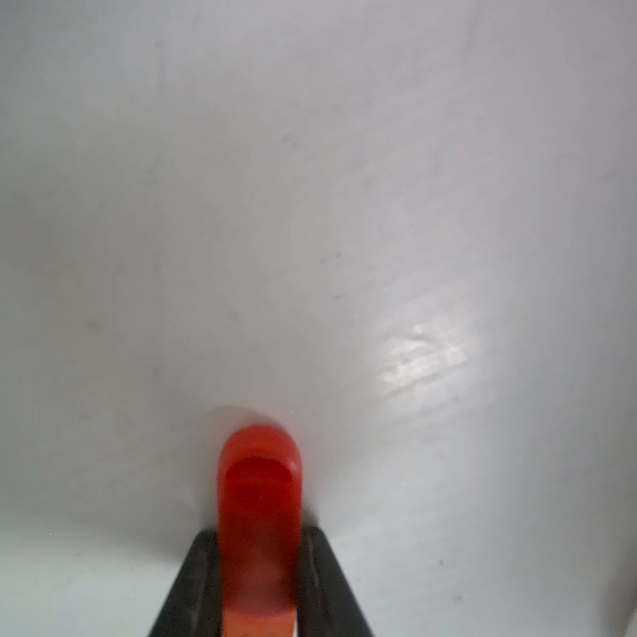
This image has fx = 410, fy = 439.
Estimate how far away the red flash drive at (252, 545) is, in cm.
8.2
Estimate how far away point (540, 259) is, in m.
0.07
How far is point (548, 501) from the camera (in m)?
0.09
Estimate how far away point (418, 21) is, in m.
0.05
